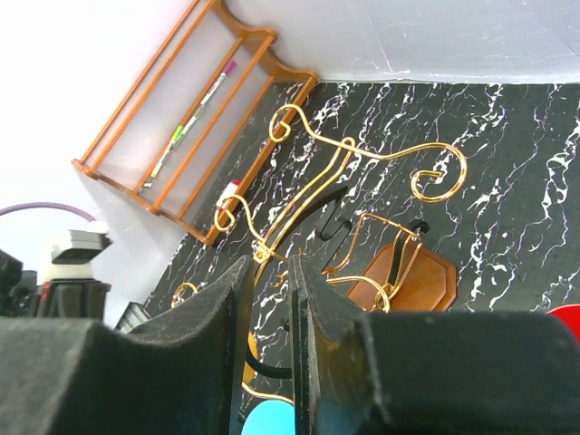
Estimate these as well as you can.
Q: What's the distance to the point at (440, 215) from the camera position, in centimeters?
A: 55.9 cm.
Q: From where this photo was taken, how far away is the point at (200, 158), in centimeters?
A: That's 91.7 cm.
Q: Work out whether the point at (305, 373) or the point at (463, 374) is the more distant one.
A: I'd go with the point at (305, 373).
Q: Does the point at (111, 37) sit beyond the 100 cm mark from the camera? Write 1 for yes and 0 for no.
A: 0
Q: depth from camera for the point at (198, 144)
(Unit: centimeters)
A: Approximately 77.8 cm.
Q: I need the actual distance from the point at (200, 158) to the point at (440, 215), not the on-screen one. (Unit: centimeters)
A: That's roughly 60.8 cm.
Q: depth from camera for the point at (216, 81)
(Unit: centimeters)
A: Looks like 86.1 cm.
